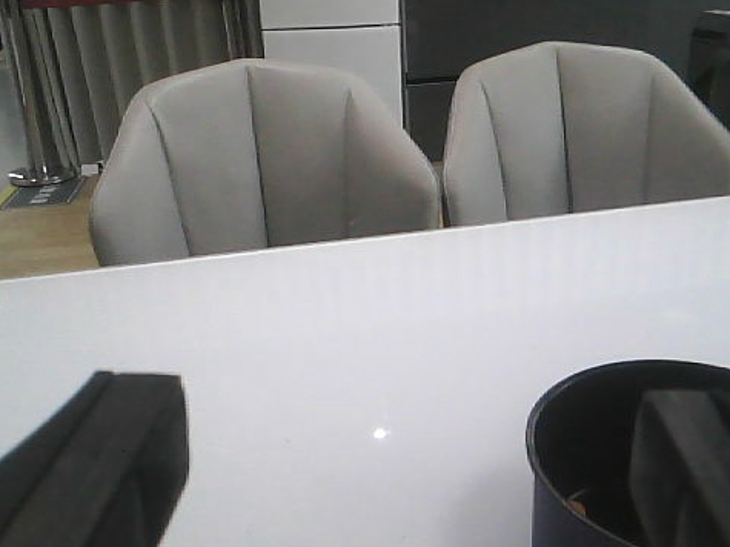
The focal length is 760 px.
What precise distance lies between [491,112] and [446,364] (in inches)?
25.81

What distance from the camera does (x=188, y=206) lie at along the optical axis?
1.129m

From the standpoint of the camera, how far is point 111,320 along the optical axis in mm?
755

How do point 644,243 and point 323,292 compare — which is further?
point 644,243

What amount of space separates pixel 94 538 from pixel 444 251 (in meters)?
0.797

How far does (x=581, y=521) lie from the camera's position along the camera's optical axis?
341mm

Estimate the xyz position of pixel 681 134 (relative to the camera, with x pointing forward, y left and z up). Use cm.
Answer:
(118.2, -50.6, 22.2)

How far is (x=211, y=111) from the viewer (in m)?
1.140

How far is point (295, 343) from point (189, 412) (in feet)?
0.407

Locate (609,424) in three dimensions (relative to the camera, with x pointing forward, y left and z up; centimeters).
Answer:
(46.7, -15.2, -9.4)

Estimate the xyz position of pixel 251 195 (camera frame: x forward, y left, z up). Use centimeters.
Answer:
(117.5, 17.4, 11.9)

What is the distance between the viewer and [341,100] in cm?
115.8

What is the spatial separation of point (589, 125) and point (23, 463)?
4.078 ft

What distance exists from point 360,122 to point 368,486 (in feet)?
2.416

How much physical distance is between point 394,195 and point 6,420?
0.641m

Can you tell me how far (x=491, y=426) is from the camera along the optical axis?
0.556 metres

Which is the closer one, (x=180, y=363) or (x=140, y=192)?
(x=180, y=363)

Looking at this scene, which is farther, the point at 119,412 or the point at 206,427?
the point at 206,427

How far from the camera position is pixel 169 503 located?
113 millimetres

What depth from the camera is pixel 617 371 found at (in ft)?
1.489

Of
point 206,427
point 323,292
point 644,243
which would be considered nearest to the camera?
point 206,427

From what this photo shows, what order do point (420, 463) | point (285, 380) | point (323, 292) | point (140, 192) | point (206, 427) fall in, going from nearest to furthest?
point (420, 463) → point (206, 427) → point (285, 380) → point (323, 292) → point (140, 192)

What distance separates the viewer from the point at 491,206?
3.866 feet
